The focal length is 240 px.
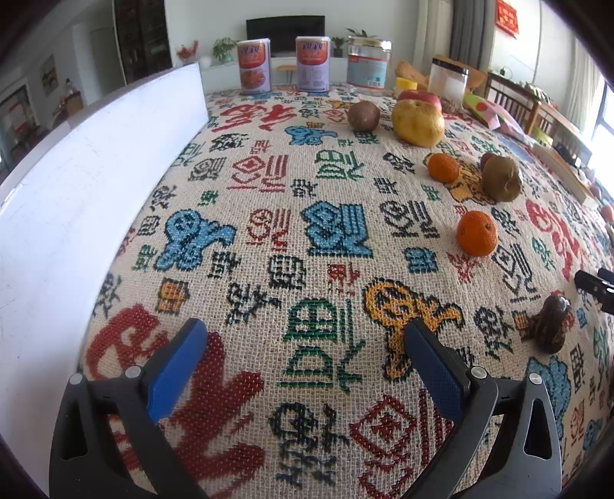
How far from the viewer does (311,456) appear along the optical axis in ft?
0.241

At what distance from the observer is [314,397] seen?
9.1 centimetres

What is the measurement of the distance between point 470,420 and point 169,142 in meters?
0.292

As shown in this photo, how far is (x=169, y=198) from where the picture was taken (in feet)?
0.584

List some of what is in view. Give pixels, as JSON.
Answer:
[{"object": "white board", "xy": [88, 184]}]

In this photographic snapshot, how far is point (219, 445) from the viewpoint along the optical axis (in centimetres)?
7.4

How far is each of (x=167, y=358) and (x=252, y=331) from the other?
4.7 centimetres

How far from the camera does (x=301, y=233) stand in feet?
0.492

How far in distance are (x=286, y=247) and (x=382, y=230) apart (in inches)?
2.55

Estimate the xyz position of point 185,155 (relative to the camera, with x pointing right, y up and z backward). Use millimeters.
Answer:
(-133, 111, -226)

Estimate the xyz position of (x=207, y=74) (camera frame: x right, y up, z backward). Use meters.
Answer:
(-1.100, 2.056, -1.967)

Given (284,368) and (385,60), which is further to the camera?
(385,60)

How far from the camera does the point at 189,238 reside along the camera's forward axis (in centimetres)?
14.9

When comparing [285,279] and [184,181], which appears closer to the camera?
[285,279]

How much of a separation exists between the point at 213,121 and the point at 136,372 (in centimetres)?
33.9

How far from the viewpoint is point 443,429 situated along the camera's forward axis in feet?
0.243

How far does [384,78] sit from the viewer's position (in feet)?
1.143
